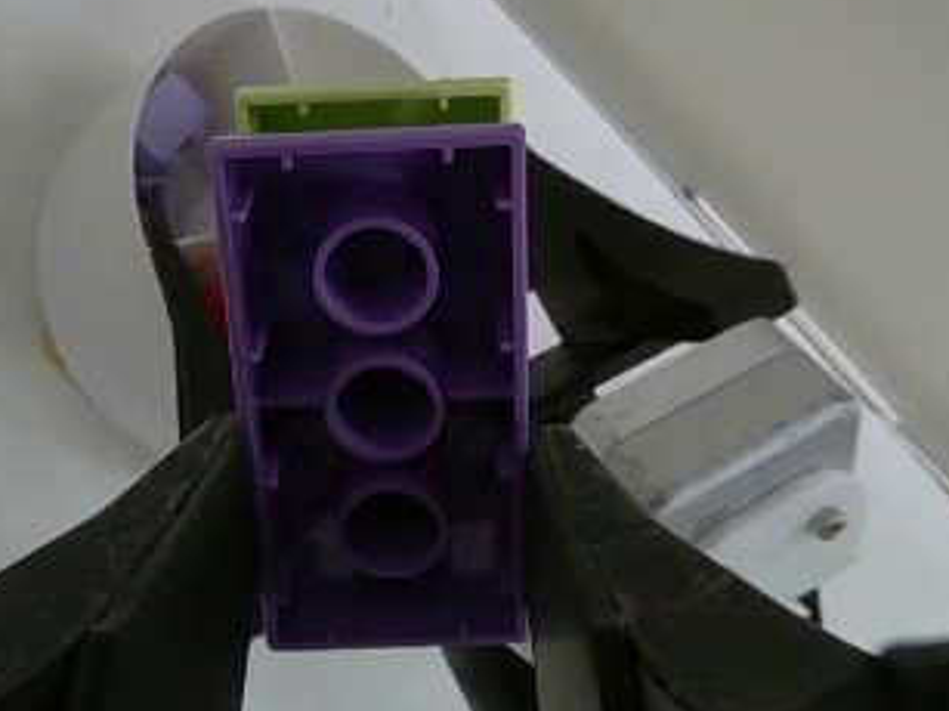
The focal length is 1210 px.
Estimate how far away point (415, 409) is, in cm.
13.5
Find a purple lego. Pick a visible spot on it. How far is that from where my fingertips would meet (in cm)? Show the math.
Where the fingertips would meet: at (387, 446), depth ~ 14.9 cm
Purple lego: at (375, 251), depth ~ 13.2 cm
Forward = object depth - fingertip depth = 13.2 - 14.9 = -1.7 cm
Right of the fingertips ~ -0.1 cm
Down from the fingertips ~ -2.3 cm
Straight-line distance = sqrt(forward**2 + right**2 + down**2) = sqrt((-1.7)**2 + (-0.1)**2 + (-2.3)**2) = 2.9 cm
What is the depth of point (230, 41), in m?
0.40
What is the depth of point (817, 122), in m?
0.66
